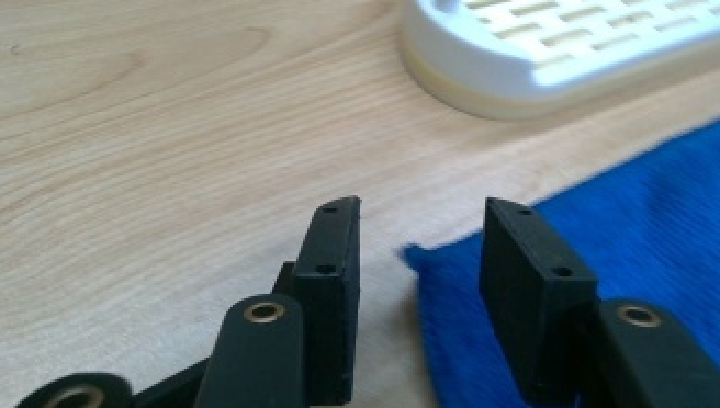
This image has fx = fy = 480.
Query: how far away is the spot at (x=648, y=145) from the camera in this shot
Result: 156 mm.
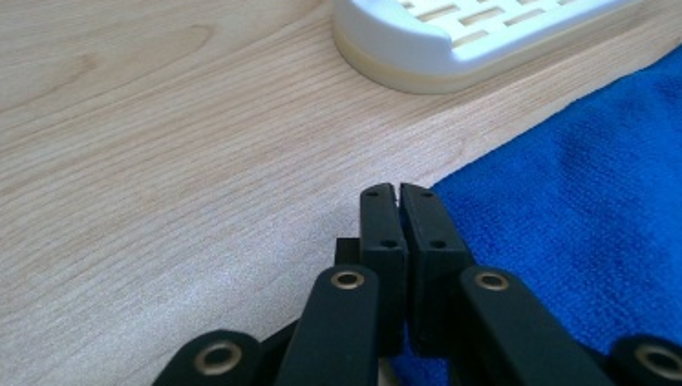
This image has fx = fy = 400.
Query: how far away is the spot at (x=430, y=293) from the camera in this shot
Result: 76 mm.
